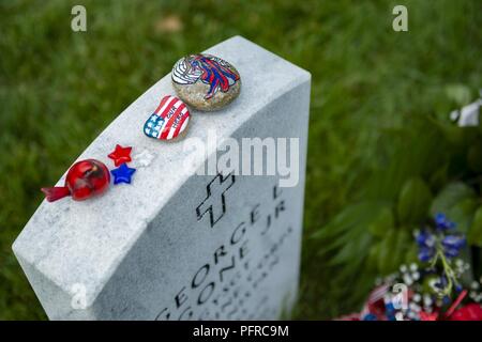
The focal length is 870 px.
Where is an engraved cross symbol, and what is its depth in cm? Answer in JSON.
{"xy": [214, 200], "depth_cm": 88.0}
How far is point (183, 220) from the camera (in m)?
0.844
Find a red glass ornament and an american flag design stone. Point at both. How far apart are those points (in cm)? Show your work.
Red glass ornament: pixel (81, 182), depth ≈ 78.0 cm
American flag design stone: pixel (167, 120), depth ≈ 81.8 cm
Difference across the image ≈ 9.4 cm
Depth difference = 81.8 − 78.0 = 3.8 cm
Total distance = √(difference across the image² + depth difference²) = √(9.4² + 3.8²) = 10.1 cm
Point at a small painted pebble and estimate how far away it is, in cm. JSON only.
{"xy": [206, 81], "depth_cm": 83.5}
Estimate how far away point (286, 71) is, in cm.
90.1
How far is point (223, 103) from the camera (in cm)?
84.3
